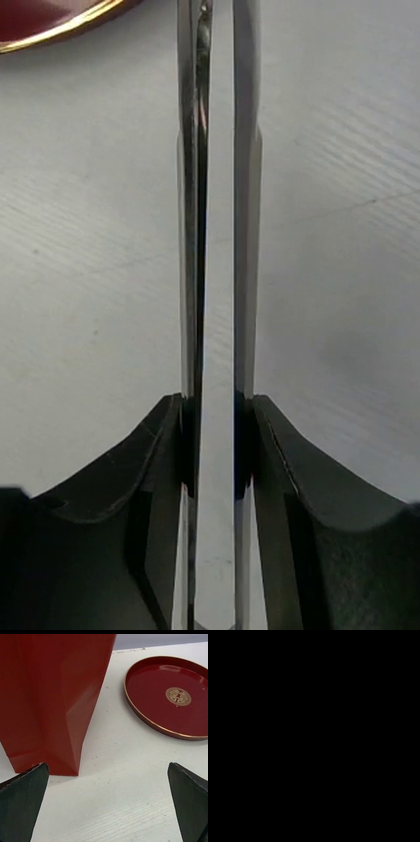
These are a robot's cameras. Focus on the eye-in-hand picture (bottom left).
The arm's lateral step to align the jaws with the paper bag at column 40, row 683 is 8.5cm to the left.
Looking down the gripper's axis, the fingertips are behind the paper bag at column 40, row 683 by 11.9cm.
